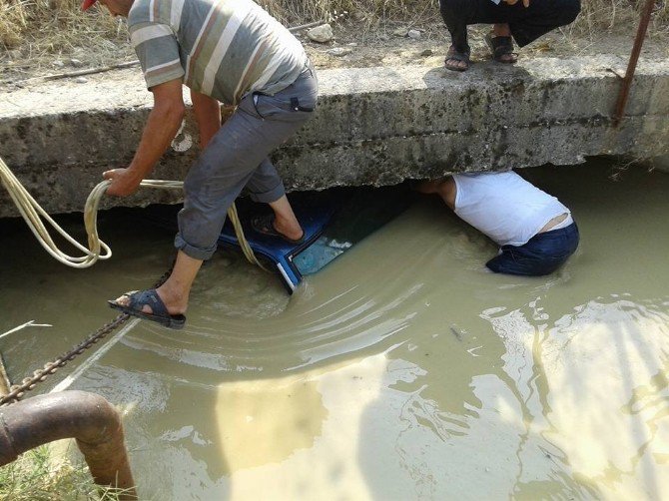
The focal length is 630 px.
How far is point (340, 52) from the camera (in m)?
4.154
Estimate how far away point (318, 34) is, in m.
4.273
